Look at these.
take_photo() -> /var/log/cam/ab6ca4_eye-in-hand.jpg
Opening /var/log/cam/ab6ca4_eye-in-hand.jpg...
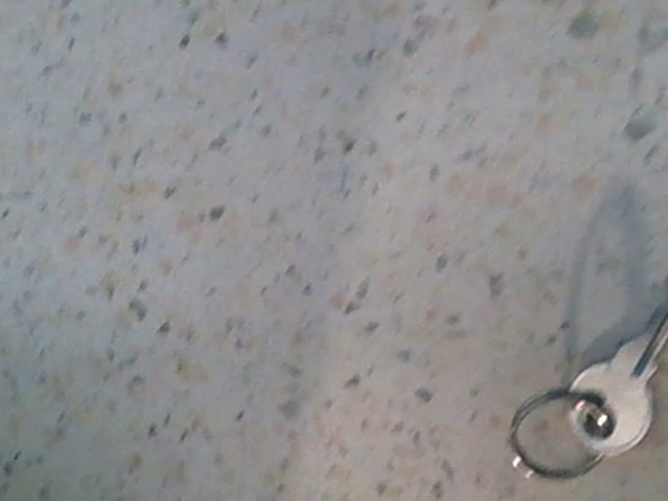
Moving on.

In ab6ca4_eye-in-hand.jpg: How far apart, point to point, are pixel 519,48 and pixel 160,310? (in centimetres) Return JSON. {"value_cm": 8.6}
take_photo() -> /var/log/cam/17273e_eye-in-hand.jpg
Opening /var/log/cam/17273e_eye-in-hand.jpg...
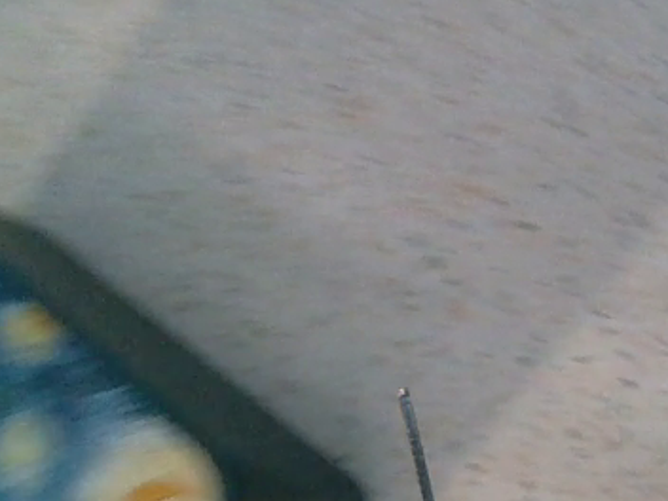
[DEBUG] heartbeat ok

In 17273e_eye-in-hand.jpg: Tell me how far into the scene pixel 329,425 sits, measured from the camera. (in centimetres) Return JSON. {"value_cm": 21.3}
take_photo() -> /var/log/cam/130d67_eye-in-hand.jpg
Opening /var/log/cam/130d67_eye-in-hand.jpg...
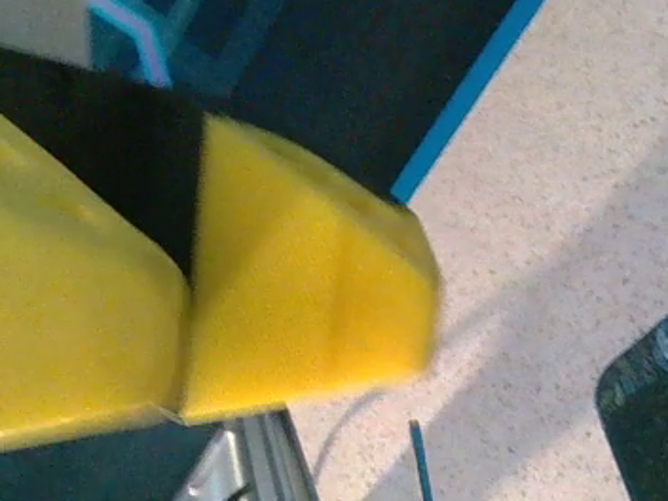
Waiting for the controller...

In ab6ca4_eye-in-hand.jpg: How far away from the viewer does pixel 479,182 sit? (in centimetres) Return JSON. {"value_cm": 11.9}
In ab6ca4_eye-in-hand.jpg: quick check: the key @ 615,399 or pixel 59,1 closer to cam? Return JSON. {"value": "key @ 615,399"}
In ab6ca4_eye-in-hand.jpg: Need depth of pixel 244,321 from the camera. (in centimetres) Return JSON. {"value_cm": 14.4}
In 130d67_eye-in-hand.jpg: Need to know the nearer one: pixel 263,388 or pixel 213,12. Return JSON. {"value": "pixel 263,388"}
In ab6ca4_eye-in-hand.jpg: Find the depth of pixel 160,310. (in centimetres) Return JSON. {"value_cm": 15.4}
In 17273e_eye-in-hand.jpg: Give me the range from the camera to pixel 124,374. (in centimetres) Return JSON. {"value_cm": 15.5}
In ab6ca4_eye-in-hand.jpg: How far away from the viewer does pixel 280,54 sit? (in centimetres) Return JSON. {"value_cm": 13.7}
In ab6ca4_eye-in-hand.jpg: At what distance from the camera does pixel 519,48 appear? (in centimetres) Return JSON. {"value_cm": 11.5}
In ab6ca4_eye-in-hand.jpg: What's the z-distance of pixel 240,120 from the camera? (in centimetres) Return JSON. {"value_cm": 14.2}
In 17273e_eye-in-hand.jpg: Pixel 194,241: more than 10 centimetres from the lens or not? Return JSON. {"value": true}
